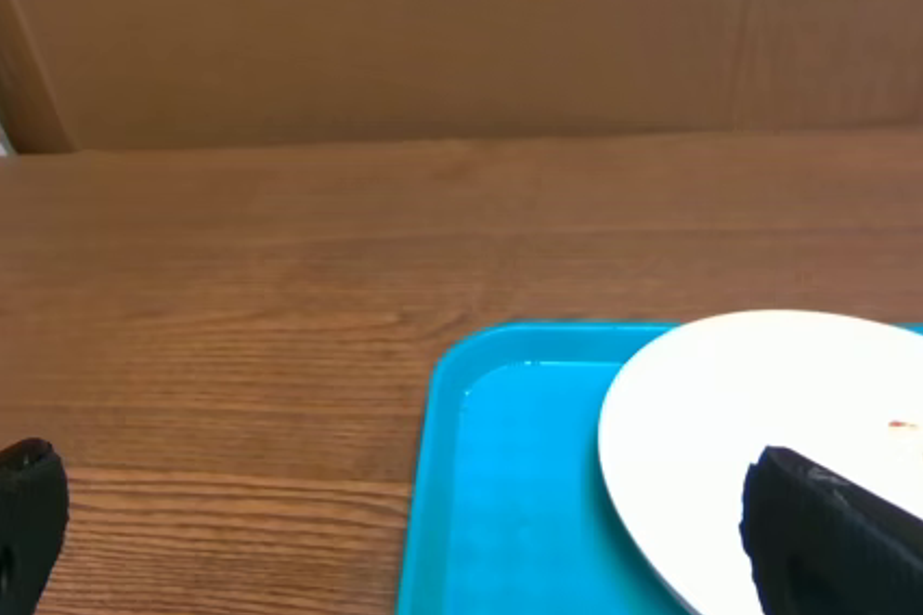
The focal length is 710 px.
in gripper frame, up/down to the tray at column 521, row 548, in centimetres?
15.5 cm down.
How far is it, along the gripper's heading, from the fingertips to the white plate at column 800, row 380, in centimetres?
18.1 cm ahead.
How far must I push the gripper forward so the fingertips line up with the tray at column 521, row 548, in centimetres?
Roughly 11.5 cm ahead of the tips.
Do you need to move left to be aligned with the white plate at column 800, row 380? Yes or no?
no
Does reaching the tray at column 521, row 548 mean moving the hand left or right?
Confirmed: right.
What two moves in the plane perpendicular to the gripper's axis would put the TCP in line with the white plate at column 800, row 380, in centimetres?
You'd move 17.6 cm right and 12.6 cm down.
